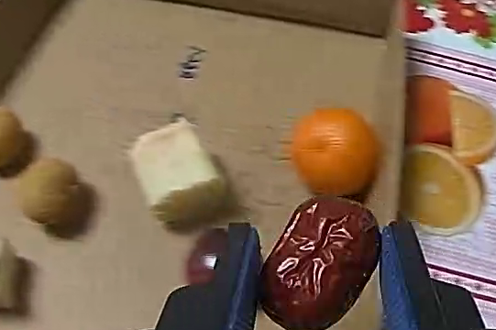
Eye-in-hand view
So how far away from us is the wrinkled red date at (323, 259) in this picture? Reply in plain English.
4.5 inches or so.
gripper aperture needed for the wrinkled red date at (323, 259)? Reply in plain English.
It's about 0.8 inches across.
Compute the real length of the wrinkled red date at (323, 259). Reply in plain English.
1.2 inches, roughly.
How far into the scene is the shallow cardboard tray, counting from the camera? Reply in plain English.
About 11.5 inches.
